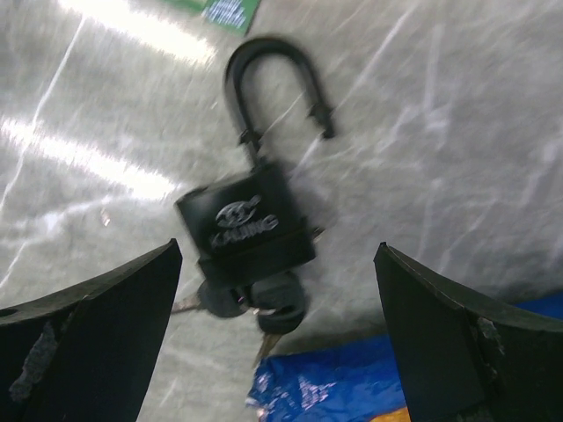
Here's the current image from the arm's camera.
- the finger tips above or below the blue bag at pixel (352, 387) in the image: above
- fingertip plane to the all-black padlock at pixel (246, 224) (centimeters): 1.4
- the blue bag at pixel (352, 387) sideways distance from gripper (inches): right by 1.5
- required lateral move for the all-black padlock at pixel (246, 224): left
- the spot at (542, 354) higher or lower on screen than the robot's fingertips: lower
